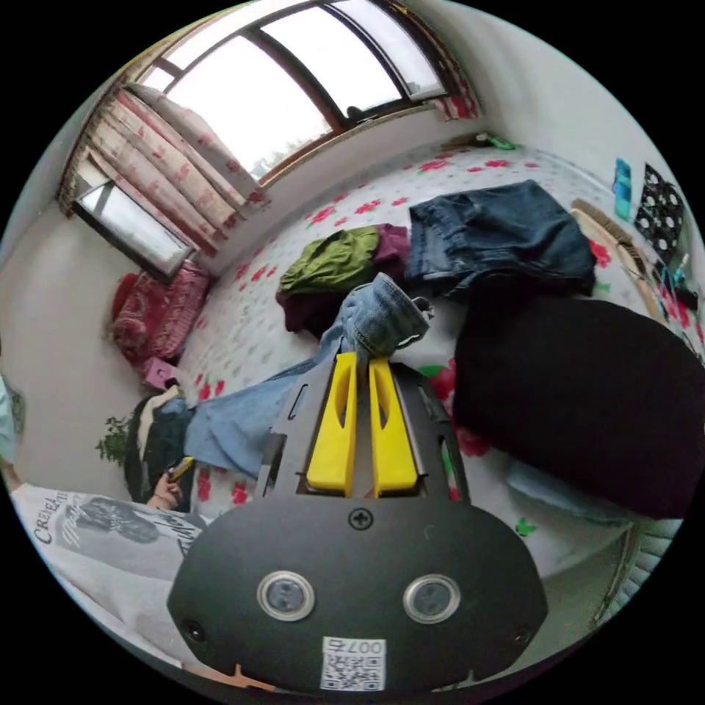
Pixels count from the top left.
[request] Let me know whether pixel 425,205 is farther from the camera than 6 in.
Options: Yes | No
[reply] Yes
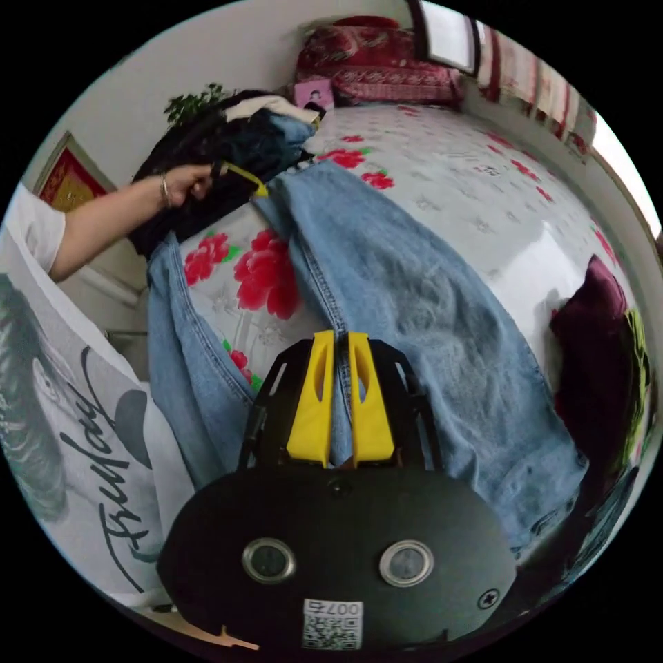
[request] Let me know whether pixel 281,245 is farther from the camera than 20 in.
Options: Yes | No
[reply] No
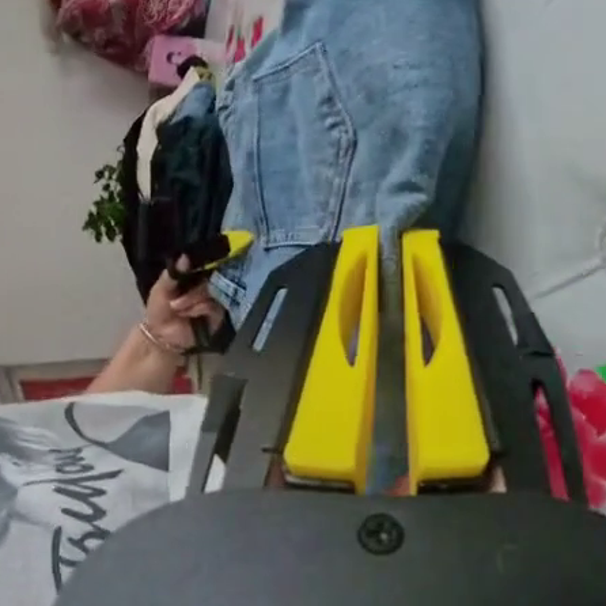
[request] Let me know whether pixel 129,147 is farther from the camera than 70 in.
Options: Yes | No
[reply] No
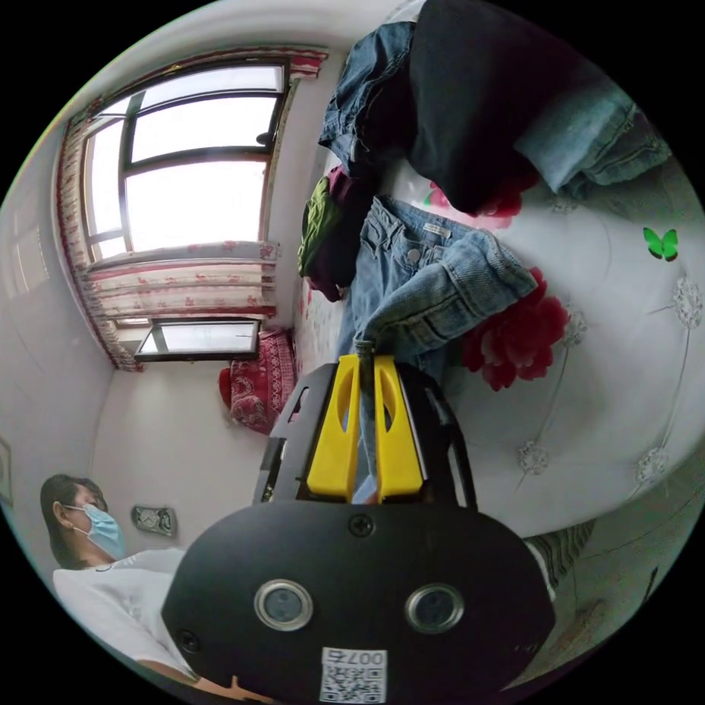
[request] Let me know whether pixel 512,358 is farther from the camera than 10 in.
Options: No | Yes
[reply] No
